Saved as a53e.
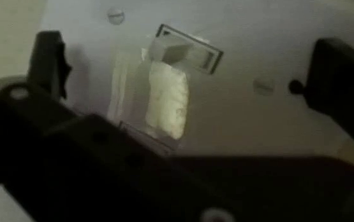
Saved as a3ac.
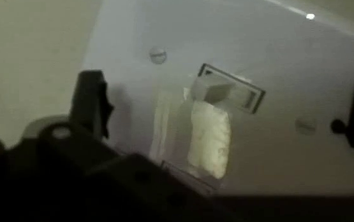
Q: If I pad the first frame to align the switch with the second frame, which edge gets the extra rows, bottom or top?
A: top
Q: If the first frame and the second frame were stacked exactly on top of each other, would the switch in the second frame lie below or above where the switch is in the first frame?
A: below
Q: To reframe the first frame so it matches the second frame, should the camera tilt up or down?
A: up
